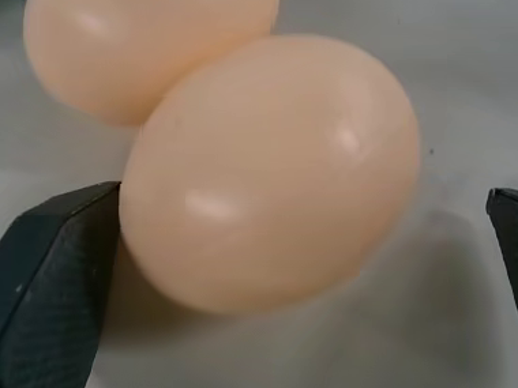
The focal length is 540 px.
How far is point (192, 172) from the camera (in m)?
0.072
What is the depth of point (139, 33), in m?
0.088
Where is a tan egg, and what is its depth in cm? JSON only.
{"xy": [270, 174], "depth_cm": 7.0}
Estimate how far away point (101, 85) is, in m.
0.091
